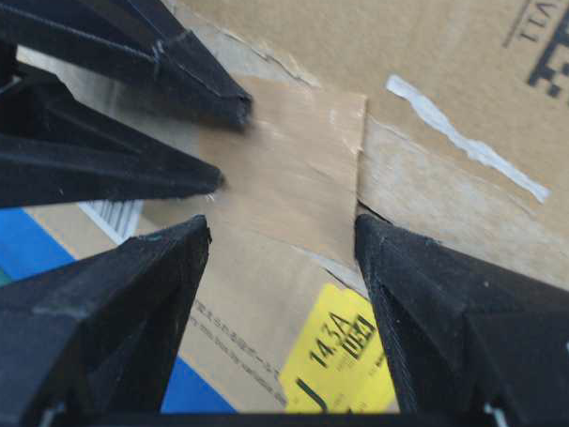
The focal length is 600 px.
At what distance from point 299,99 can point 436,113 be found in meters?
0.037

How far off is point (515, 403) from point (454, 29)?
0.092 metres

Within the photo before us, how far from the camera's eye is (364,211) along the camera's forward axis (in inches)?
6.22

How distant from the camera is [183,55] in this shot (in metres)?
0.145

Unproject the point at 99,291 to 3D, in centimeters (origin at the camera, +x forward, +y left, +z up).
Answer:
(8.3, 2.6, -1.1)

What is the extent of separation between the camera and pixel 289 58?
156 mm

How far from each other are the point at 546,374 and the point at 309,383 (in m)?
0.130

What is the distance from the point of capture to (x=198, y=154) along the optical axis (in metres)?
0.184

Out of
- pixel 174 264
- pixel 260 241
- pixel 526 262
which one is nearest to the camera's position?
pixel 174 264

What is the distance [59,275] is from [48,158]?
2.29 inches

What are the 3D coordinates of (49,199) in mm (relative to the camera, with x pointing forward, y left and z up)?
(146, 58, 3)

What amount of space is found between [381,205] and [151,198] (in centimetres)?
6.2

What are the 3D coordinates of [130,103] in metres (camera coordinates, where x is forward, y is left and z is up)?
(0.193, 0.050, 0.036)

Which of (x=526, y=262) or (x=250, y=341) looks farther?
(x=250, y=341)

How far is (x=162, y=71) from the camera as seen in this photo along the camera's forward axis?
0.463 ft

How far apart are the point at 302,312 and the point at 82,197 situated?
0.241ft

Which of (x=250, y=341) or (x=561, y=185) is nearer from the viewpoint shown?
(x=561, y=185)

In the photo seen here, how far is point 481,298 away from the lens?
0.083m

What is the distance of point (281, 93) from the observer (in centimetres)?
16.0

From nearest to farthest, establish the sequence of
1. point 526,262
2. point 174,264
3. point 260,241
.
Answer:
1. point 174,264
2. point 526,262
3. point 260,241

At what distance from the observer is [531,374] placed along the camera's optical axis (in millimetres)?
66

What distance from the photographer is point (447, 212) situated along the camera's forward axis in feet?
0.476

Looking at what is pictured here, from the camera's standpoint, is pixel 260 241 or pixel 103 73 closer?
pixel 103 73
